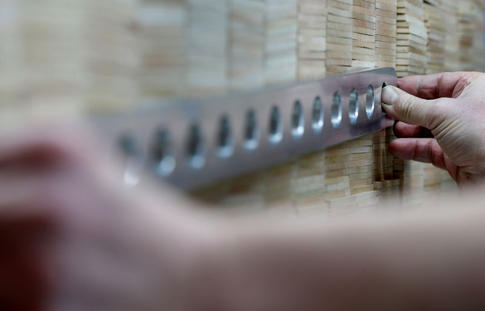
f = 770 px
Find the depth of the stainless steel blade at column 247, row 128. Use a full sentence. The range from the camera to the stainless steel blade at column 247, row 128 is 0.637 m.
How wide is the stainless steel blade at column 247, row 128 from the gripper's point of view? Use a full sentence. The stainless steel blade at column 247, row 128 has a width of 0.063 m.
